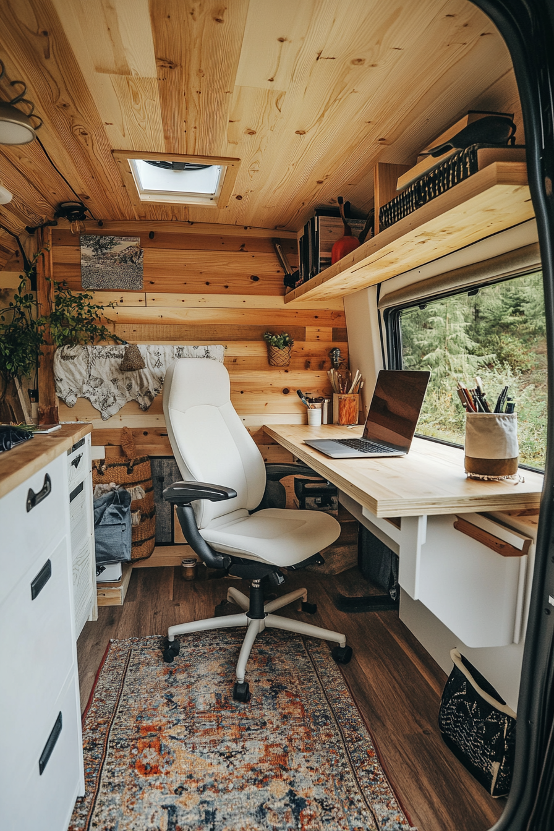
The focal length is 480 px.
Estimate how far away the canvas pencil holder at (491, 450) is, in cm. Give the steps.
Endpoints: (491, 413), (491, 479)
True size: about 19.7 cm
Apparent size = 479 - 413 = 66 px
Depth = focal length * true size / apparent size = 480 * 19.7 / 66 = 143.3 cm
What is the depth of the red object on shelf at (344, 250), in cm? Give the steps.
Endpoints: (331, 259), (359, 240)
True size: about 16.5 cm
Apparent size = sqrt((359 - 331)^2 + (259 - 240)^2) = 34 px
Depth = focal length * true size / apparent size = 480 * 16.5 / 34 = 232.9 cm
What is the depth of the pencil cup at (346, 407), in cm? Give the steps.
Endpoints: (346, 393), (346, 425)
True size: about 19.0 cm
Apparent size = 425 - 393 = 32 px
Depth = focal length * true size / apparent size = 480 * 19.0 / 32 = 285.0 cm
